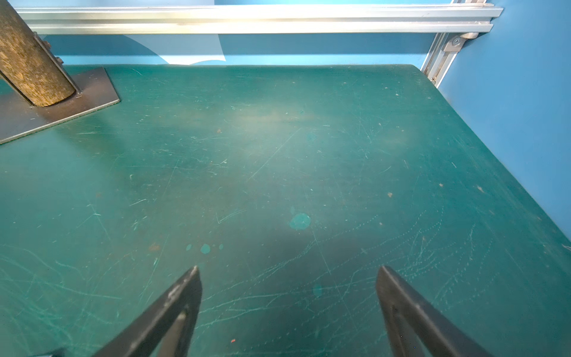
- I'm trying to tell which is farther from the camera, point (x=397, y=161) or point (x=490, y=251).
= point (x=397, y=161)
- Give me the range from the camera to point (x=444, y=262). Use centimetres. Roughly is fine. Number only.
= 17
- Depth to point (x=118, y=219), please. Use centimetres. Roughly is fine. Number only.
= 19
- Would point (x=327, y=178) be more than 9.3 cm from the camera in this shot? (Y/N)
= Y
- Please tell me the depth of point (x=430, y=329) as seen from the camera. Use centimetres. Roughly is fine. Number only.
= 7
